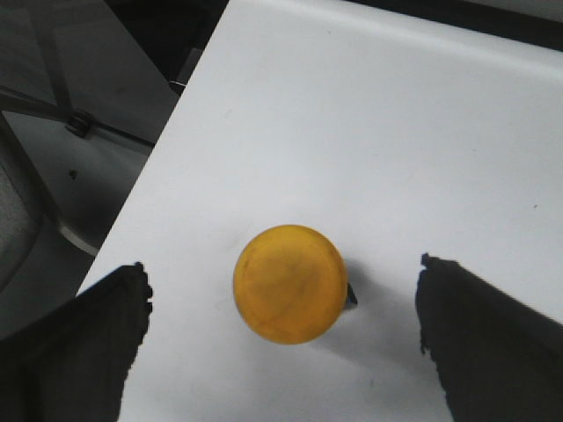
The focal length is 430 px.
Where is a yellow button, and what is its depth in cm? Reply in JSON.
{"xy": [290, 285], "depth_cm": 14.1}
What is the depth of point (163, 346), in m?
0.215
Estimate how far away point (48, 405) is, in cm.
6.7
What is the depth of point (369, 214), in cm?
22.3
